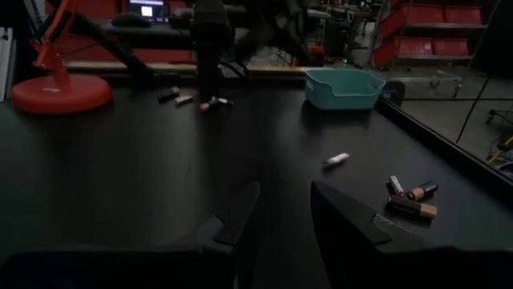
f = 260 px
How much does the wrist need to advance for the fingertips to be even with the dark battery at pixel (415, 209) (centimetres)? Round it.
15
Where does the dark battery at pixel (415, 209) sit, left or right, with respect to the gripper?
right
